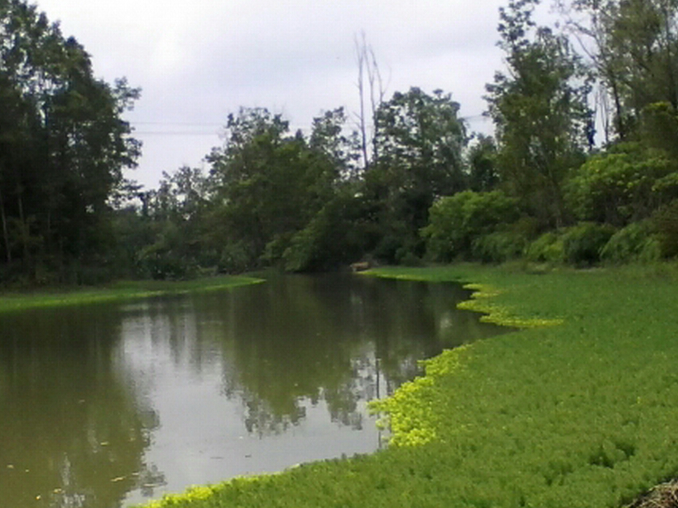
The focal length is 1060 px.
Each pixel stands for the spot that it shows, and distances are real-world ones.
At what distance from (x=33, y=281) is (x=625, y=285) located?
2981cm

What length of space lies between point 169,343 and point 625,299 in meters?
9.64

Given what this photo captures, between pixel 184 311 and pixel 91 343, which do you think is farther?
pixel 184 311

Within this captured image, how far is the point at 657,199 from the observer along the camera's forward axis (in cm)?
3810

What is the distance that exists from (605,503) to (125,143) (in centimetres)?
4817

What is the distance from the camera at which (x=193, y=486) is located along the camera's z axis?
30.1ft

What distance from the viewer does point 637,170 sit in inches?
1488

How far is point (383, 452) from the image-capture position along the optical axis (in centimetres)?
894

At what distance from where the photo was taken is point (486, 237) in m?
53.2

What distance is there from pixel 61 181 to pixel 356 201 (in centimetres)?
2776

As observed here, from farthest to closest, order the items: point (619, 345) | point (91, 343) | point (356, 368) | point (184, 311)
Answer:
point (184, 311) → point (91, 343) → point (356, 368) → point (619, 345)

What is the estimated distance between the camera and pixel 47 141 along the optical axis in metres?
49.0

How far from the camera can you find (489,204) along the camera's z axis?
5573 cm

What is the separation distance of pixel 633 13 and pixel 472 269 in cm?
1615

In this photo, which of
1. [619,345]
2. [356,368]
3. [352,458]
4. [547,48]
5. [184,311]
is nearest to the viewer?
[352,458]

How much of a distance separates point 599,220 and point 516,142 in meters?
6.23

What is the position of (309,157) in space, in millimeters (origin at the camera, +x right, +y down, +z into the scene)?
(-2264, -7123, 79276)

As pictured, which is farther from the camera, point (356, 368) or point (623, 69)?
point (623, 69)

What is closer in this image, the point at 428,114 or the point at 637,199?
the point at 637,199

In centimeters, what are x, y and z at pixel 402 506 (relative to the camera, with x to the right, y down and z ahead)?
(41, 164, 692)

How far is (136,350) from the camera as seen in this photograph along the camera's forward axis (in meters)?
22.0

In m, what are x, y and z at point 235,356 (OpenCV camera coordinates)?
(-1.94, 1.94, 19.80)

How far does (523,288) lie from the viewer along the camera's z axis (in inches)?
1228
